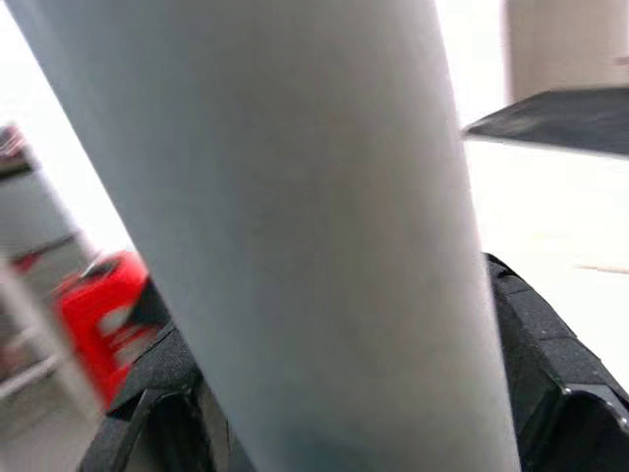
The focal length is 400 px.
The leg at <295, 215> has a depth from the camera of 4.6 cm.
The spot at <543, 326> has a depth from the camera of 6.7 cm.
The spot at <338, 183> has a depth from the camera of 4.5 cm.
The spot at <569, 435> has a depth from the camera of 5.9 cm.
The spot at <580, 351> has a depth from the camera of 6.3 cm.
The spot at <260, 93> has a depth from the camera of 4.2 cm.
